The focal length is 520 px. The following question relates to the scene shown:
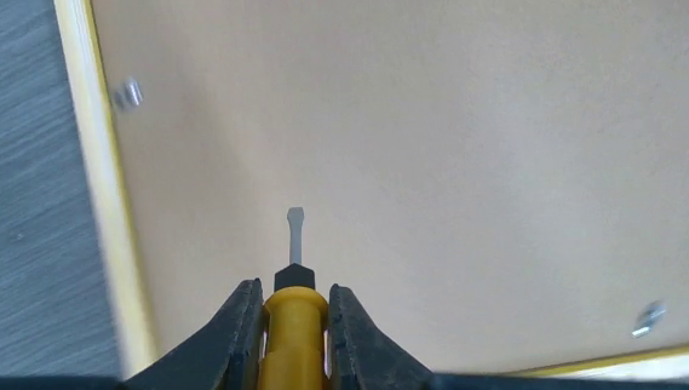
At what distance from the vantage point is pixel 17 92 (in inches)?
10.60

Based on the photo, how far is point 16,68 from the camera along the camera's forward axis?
268 millimetres

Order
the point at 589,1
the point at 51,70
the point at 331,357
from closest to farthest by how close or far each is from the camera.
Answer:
the point at 331,357 < the point at 51,70 < the point at 589,1

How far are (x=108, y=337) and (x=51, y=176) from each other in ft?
0.320

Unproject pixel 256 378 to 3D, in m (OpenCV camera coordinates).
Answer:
(-0.019, 0.039, 0.109)

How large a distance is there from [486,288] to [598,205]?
0.081 meters

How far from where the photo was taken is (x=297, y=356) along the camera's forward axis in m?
0.108

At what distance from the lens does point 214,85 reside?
0.918 ft

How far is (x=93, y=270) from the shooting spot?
0.935ft

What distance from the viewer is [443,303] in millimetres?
310

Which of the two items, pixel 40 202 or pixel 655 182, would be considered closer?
pixel 40 202

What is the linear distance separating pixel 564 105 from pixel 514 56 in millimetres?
41

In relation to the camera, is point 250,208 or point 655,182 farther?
point 655,182

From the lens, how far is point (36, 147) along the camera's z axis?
274mm

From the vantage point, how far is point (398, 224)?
301 mm

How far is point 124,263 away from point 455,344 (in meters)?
0.200

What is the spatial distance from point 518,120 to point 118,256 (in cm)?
23.9

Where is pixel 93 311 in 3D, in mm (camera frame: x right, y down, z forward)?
(-145, 67, 287)

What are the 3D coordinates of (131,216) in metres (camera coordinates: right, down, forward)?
(-0.120, 0.012, 0.284)

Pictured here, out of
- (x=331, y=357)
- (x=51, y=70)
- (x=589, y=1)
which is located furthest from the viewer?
(x=589, y=1)

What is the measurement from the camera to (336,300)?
0.124 meters

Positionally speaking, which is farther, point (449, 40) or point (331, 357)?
point (449, 40)

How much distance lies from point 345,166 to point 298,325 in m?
0.182
